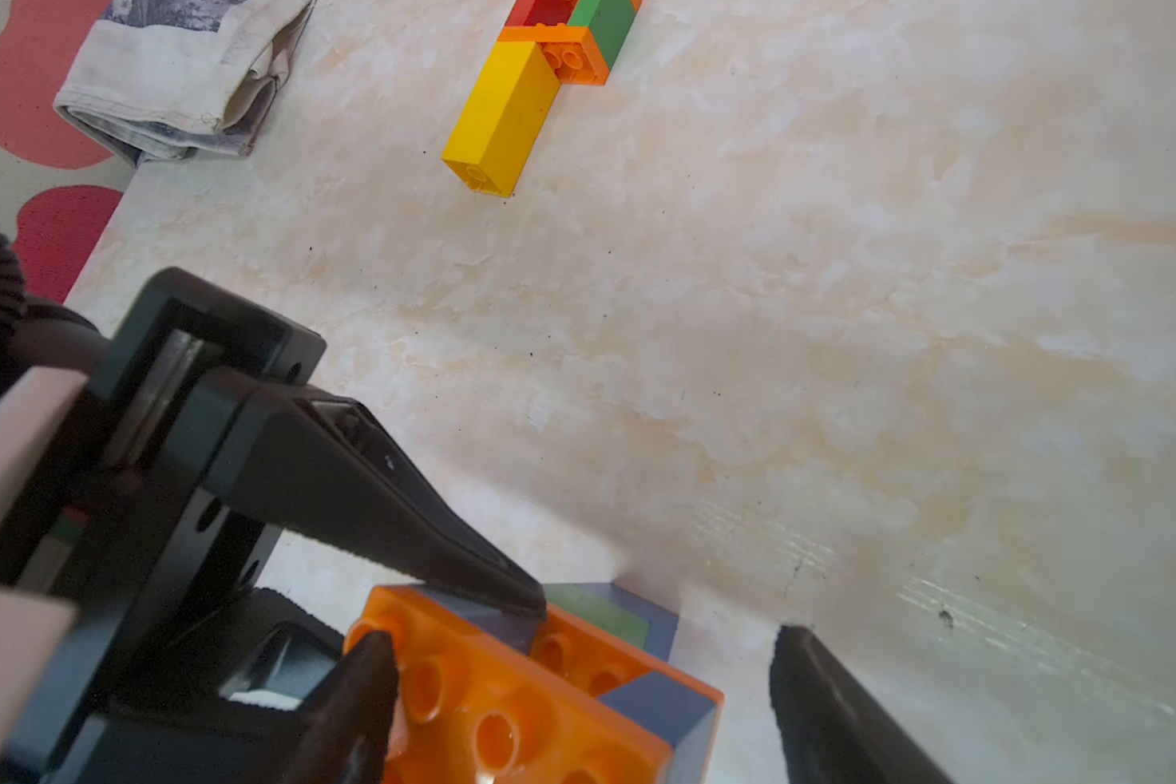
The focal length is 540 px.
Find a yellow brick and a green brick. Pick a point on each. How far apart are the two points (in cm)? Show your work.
Yellow brick: at (509, 103), depth ≈ 30.4 cm
Green brick: at (605, 9), depth ≈ 30.1 cm
Difference in the image plane ≈ 7.2 cm
Depth difference = 30.4 - 30.1 = 0.3 cm
Distance = sqrt(difference in the image plane^2 + depth difference^2) = sqrt(7.2^2 + 0.3^2) = 7.2 cm
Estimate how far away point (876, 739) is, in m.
0.072
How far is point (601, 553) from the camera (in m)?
0.231
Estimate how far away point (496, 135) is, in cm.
30.3
